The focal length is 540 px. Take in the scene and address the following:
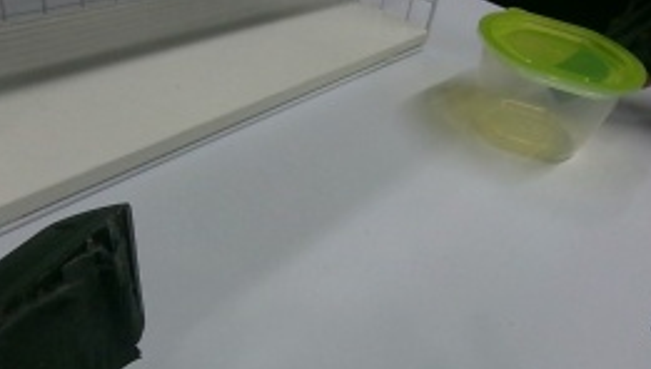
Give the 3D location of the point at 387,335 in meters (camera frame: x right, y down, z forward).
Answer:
(0.025, 0.060, 0.211)

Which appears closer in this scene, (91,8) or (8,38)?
(8,38)

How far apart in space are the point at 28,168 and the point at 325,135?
0.155 metres

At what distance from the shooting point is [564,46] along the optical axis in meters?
0.367

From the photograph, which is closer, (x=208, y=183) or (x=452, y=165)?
(x=208, y=183)

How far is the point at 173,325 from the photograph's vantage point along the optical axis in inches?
7.87

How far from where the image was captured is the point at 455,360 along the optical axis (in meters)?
0.206

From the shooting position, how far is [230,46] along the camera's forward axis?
1.191 feet

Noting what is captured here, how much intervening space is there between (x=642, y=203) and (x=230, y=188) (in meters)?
0.244

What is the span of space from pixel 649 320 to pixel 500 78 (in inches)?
6.55

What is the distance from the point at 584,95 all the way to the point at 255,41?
8.40 inches

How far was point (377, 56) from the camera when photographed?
398 millimetres

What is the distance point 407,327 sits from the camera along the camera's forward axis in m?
0.216

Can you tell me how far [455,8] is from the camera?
54.8cm

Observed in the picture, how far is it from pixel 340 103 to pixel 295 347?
0.636ft

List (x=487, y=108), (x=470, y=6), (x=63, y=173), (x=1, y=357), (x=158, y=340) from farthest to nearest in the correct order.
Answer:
(x=470, y=6) > (x=487, y=108) > (x=63, y=173) > (x=158, y=340) > (x=1, y=357)

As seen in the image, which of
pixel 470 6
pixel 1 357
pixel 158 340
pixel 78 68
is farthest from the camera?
pixel 470 6

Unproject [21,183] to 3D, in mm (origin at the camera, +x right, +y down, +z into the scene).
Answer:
(-127, 0, 229)

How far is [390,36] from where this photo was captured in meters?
0.423

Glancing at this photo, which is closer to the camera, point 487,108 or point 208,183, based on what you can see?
point 208,183

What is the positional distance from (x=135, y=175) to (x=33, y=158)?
4.4 cm

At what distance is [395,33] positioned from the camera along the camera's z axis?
428mm

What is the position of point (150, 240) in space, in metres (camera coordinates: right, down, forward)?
(-0.074, 0.024, 0.233)
